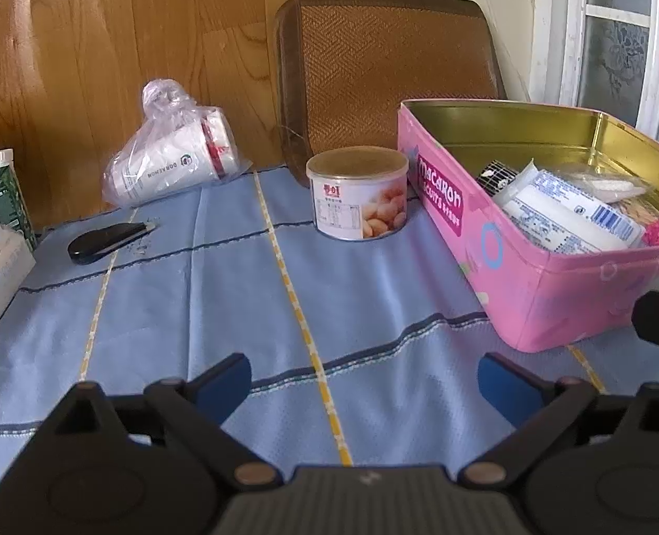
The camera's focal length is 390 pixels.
How far from the camera would you say pixel (367, 436) is in mm?
173 millimeters
If I'm looking through this camera, how far away is pixel (156, 169) in mm?
410 millimeters
Find the difference in distance from the camera, pixel (546, 145) versus pixel (185, 395). I need it in mm.
335 millimeters
Quick one: depth of pixel (460, 395) in mm?
181 millimeters
